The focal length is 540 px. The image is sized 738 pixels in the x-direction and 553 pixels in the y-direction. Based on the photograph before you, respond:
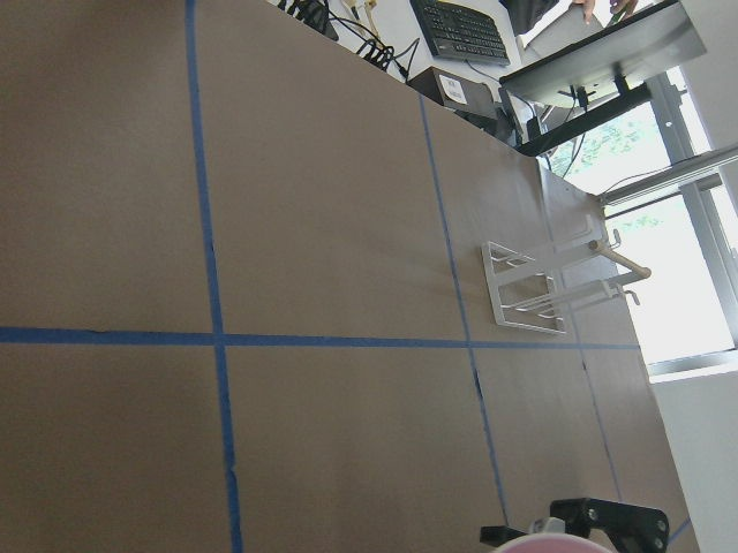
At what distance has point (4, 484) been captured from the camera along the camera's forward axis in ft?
1.018

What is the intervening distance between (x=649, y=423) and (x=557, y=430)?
493 mm

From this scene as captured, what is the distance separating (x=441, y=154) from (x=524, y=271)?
22.0 centimetres

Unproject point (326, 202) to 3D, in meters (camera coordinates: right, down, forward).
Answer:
(-0.048, -0.087, 0.597)

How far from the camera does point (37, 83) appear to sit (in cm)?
39.2

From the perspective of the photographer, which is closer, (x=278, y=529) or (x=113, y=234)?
(x=113, y=234)

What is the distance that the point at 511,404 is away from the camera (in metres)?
0.773

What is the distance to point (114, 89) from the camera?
1.439ft

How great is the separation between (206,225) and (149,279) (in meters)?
0.078

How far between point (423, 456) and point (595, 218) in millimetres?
984

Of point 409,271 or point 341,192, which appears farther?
point 409,271

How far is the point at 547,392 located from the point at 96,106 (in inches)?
29.34

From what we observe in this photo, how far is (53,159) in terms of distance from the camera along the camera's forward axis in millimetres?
386

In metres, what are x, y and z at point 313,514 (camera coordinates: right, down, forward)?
(-0.049, 0.204, 0.464)

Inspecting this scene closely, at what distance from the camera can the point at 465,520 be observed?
0.617 meters

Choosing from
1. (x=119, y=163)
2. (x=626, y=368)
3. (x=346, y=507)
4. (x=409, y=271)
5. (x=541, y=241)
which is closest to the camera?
(x=119, y=163)

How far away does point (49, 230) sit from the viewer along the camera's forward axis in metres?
0.370

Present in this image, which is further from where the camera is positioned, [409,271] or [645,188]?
[645,188]

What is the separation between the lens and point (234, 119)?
0.530 m

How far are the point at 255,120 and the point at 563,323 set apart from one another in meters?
0.703

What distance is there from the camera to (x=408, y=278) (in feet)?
2.211

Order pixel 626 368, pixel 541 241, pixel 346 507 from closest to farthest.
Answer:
1. pixel 346 507
2. pixel 541 241
3. pixel 626 368

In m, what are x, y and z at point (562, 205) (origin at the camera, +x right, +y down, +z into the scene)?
(0.430, -0.166, 1.198)
